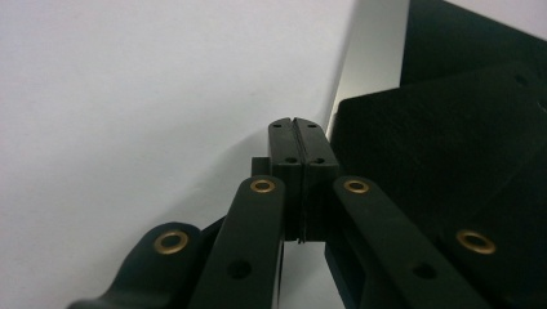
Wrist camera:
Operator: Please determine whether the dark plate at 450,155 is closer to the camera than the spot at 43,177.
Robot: no
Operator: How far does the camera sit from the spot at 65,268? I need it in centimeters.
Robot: 8.1 centimeters
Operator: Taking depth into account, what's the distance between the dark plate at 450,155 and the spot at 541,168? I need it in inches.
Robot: 1.9 inches
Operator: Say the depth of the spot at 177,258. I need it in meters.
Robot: 0.054 meters
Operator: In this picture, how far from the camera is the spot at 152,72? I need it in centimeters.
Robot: 11.8 centimeters
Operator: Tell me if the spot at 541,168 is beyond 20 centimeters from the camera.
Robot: no
